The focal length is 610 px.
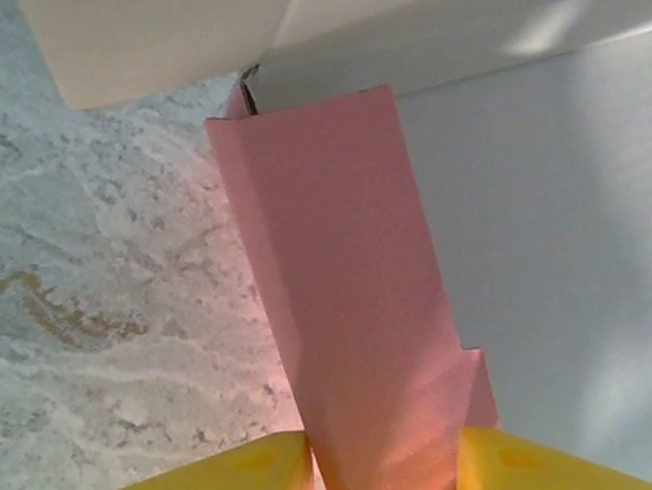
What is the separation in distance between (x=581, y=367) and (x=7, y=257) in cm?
11.8

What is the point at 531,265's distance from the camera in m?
0.132

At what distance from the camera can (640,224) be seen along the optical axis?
0.144 metres

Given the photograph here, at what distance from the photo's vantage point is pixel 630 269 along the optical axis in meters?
0.143

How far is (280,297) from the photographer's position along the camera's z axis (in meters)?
0.083

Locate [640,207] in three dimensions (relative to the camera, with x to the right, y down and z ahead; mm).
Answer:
(77, -9, 144)

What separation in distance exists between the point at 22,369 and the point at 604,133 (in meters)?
0.129

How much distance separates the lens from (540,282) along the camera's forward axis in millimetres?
133

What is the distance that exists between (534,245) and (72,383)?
0.095 m

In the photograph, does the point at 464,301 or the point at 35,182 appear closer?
the point at 35,182

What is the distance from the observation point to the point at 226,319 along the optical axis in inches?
4.35

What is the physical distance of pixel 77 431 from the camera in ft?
0.336

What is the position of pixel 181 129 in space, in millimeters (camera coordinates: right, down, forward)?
(-25, -20, 108)

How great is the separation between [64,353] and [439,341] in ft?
0.197

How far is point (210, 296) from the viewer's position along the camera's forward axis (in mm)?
110

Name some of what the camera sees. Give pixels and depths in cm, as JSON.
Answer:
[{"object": "pale inner panel", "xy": [615, 218], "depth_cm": 14.1}]

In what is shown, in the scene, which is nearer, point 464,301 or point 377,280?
point 377,280

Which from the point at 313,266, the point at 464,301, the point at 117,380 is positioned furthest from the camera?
the point at 464,301
